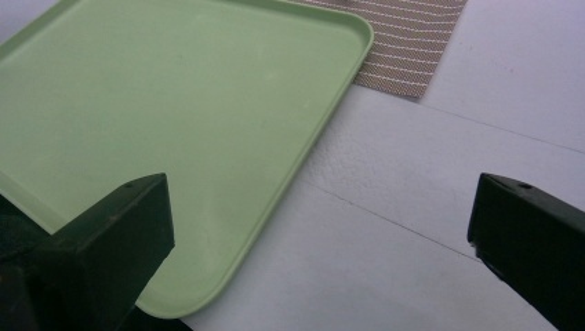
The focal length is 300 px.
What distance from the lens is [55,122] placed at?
26.9 centimetres

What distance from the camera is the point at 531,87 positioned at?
0.696 ft

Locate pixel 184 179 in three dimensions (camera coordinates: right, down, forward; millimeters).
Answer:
(-77, 11, 215)

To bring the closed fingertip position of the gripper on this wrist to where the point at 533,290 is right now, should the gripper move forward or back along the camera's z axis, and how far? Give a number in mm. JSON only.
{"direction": "back", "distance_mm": 42}

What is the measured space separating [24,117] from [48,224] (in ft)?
0.46

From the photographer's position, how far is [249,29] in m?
0.29

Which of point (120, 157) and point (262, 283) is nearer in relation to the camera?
point (262, 283)

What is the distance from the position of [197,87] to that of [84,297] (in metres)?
0.23

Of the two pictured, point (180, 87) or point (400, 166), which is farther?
point (180, 87)

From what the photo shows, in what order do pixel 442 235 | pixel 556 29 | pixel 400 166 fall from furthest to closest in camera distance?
pixel 556 29 > pixel 400 166 > pixel 442 235

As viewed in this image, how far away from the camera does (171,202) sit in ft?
0.68

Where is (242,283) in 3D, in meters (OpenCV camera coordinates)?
(-0.029, 0.069, 0.175)

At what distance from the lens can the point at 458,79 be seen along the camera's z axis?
225mm

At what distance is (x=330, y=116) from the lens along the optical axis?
216mm

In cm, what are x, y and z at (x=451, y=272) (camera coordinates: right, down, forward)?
(8.6, 5.8, 16.1)

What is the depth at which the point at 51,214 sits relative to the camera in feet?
0.71

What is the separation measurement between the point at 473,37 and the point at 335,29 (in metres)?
0.11

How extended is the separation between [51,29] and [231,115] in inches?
11.29

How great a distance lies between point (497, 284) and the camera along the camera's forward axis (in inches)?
6.09

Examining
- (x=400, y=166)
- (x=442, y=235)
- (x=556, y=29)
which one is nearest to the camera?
(x=442, y=235)

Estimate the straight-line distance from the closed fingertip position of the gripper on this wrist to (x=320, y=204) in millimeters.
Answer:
83

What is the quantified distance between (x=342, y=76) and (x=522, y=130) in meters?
0.13

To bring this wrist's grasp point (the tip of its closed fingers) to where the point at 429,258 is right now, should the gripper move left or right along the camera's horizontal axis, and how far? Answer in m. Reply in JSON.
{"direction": "right", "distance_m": 0.068}

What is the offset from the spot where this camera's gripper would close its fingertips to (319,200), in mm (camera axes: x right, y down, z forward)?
(9, 16, 82)

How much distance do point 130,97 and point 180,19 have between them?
10.9cm

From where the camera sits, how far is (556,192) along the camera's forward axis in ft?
0.57

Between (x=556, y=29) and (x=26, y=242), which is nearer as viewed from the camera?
(x=26, y=242)
